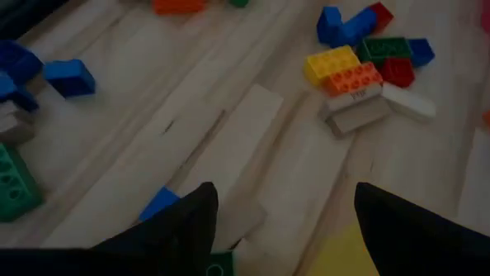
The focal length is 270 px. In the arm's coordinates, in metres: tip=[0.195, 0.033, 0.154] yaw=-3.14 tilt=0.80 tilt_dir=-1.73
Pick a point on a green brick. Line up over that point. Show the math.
Green brick: pixel (21, 197)
Going straight down, the gripper lands at: (250, 241)
Gap right in the image ≈ -0.198 m
Gap up in the image ≈ 0.030 m
Image right, in the arm's axes = (cos(yaw), sin(yaw)) = (cos(-3.14), sin(-3.14)) = (-1.000, -0.002)
Image up, in the arm's axes = (-sin(yaw), cos(yaw)) = (0.002, -1.000)
Move = gap right × image right + gap up × image up = -0.198 × (-1.000, -0.002) + 0.030 × (0.002, -1.000) = (0.198, -0.030) m
New position = tip + move = (0.195, 0.033) + (0.198, -0.030) = (0.393, 0.003) m
Length of the move = √(0.198² + (-0.030)²) = 0.200 m
Already lined up (within 0.02 m)? 0.200 ≥ 0.02, so no
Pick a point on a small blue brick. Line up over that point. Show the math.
Small blue brick: pixel (67, 73)
Going straight down, the gripper lands at: (250, 241)
Gap right in the image ≈ -0.186 m
Gap up in the image ≈ 0.147 m
Image right, in the arm's axes = (cos(yaw), sin(yaw)) = (cos(-3.14), sin(-3.14)) = (-1.000, -0.002)
Image up, in the arm's axes = (-sin(yaw), cos(yaw)) = (0.002, -1.000)
Move = gap right × image right + gap up × image up = -0.186 × (-1.000, -0.002) + 0.147 × (0.002, -1.000) = (0.186, -0.147) m
New position = tip + move = (0.195, 0.033) + (0.186, -0.147) = (0.381, -0.114) m
Length of the move = √(0.186² + (-0.147)²) = 0.237 m
Already lined up (within 0.02 m)? 0.237 ≥ 0.02, so no
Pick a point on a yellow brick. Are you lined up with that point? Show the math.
Yellow brick: pixel (338, 59)
Going straight down, the gripper lands at: (250, 241)
Gap right in the image ≈ 0.100 m
Gap up in the image ≈ 0.214 m
Image right, in the arm's axes = (cos(yaw), sin(yaw)) = (cos(-3.14), sin(-3.14)) = (-1.000, -0.002)
Image up, in the arm's axes = (-sin(yaw), cos(yaw)) = (0.002, -1.000)
Move = gap right × image right + gap up × image up = 0.100 × (-1.000, -0.002) + 0.214 × (0.002, -1.000) = (-0.100, -0.214) m
New position = tip + move = (0.195, 0.033) + (-0.100, -0.214) = (0.095, -0.181) m
Length of the move = √((-0.100)² + (-0.214)²) = 0.236 m
Lined up (within 0.02 m)? 0.236 ≥ 0.02, so no
